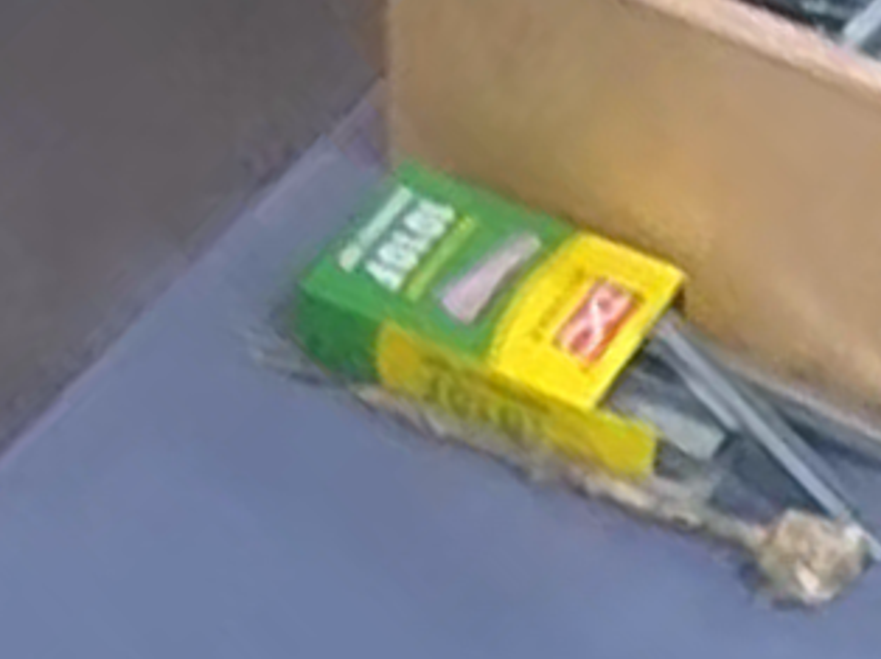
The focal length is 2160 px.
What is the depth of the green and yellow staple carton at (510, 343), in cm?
73.5
